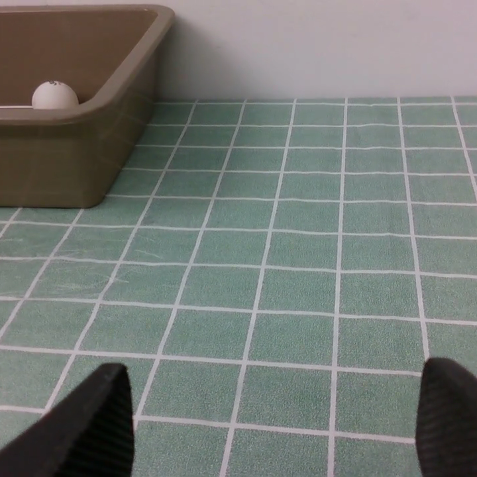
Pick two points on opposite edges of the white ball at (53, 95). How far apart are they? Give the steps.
Actual span ≈ 3.6 cm
Edges: (33, 95), (75, 95)
Span in the image = 75 − 33 = 42 px
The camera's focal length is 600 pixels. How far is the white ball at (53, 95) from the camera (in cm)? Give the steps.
Depth = focal length × actual span ÷ span in the image = 600 × 3.6 ÷ 42 = 51.4 cm
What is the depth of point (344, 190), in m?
0.451
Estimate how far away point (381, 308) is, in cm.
34.9
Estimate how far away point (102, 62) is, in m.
0.558
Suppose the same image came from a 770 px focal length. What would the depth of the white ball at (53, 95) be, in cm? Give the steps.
Depth = focal length × actual span ÷ span in the image = 770 × 3.6 ÷ 42 = 66.0 cm
